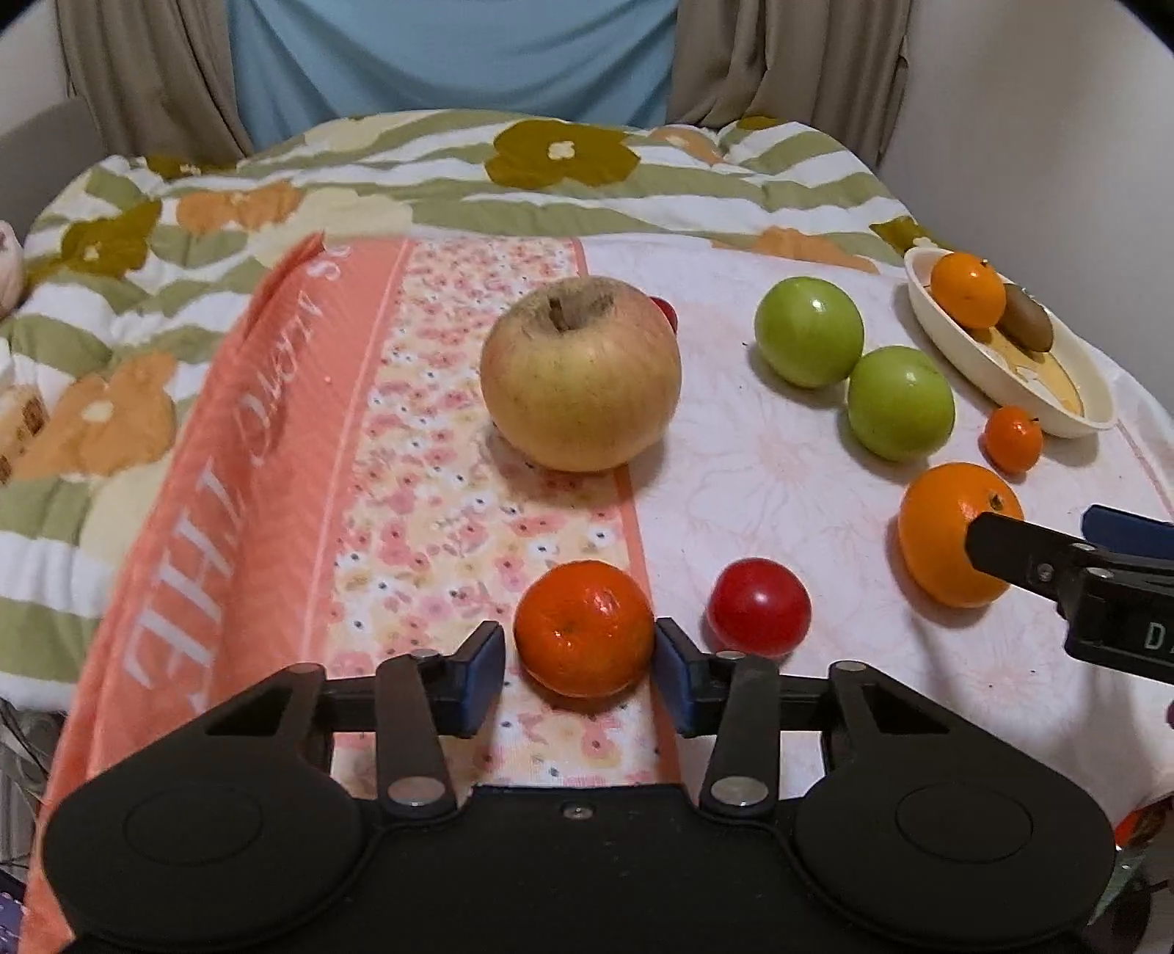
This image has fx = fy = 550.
What are the coordinates, in cm, of the small tangerine in a camera-centered frame with axes x forward, y left, z up?

13.7, -0.1, -3.0

